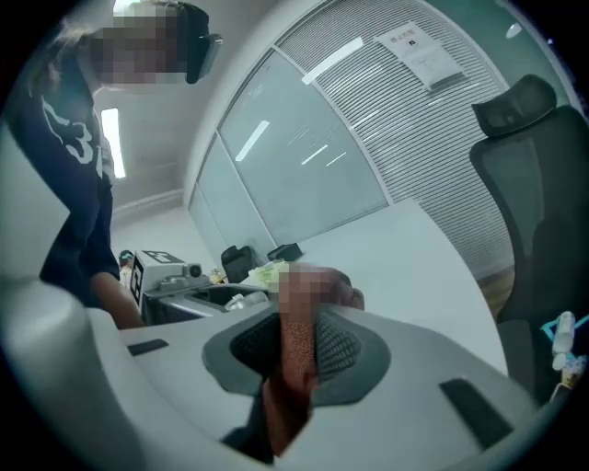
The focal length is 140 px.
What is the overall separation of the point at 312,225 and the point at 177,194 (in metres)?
3.267

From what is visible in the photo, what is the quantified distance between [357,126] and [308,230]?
2.715 feet

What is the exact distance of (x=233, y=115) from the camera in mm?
1112

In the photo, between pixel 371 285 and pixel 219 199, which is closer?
pixel 371 285

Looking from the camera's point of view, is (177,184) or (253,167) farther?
(177,184)

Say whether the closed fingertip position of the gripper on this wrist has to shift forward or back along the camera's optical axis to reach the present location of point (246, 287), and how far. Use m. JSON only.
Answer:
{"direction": "forward", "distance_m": 0.072}

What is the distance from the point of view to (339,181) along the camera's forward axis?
879mm

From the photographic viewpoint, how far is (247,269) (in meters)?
1.625

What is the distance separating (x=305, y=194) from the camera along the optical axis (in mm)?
1052

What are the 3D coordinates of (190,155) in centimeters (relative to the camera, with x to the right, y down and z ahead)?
(-183.5, -138.7, 187.0)

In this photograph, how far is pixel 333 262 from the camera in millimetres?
462

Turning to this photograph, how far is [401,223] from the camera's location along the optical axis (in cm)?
42.7

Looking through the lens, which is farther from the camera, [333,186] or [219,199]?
[219,199]

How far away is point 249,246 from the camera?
1743mm

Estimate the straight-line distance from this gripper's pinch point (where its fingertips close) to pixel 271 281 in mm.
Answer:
439

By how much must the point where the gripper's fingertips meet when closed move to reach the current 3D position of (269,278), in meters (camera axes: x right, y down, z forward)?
(-0.098, 0.114, 0.415)

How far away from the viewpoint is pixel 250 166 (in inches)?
48.93

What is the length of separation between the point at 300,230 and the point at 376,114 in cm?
99.9

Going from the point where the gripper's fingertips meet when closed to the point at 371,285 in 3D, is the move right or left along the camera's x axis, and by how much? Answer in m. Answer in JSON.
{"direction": "right", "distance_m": 0.159}

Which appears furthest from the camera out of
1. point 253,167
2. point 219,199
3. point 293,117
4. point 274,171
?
point 219,199

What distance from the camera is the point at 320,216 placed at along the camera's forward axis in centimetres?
105.4

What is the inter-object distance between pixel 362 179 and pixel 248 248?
1.482 metres

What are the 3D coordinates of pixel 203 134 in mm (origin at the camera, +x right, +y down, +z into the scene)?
(-1285, -1398, 1481)

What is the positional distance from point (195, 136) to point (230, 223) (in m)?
1.524

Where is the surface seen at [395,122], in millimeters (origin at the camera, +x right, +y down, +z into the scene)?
(554, -630, 555)

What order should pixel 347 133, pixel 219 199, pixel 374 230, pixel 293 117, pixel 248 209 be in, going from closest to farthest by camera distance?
1. pixel 374 230
2. pixel 347 133
3. pixel 293 117
4. pixel 248 209
5. pixel 219 199

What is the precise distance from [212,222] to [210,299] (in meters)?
2.395
